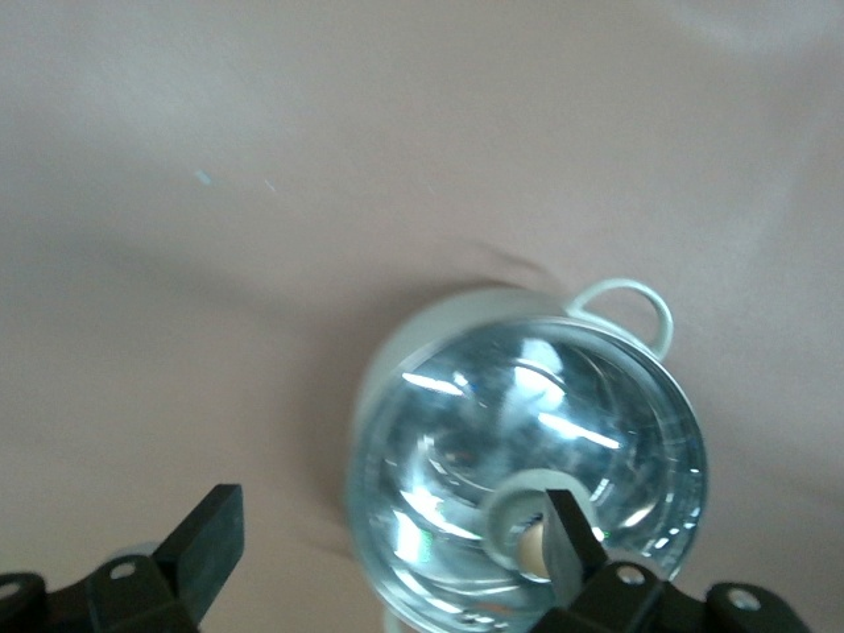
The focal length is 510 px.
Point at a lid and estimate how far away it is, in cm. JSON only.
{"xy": [503, 401], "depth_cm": 41.7}
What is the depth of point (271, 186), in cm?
42.4
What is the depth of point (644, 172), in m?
0.432
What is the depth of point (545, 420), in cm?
42.1
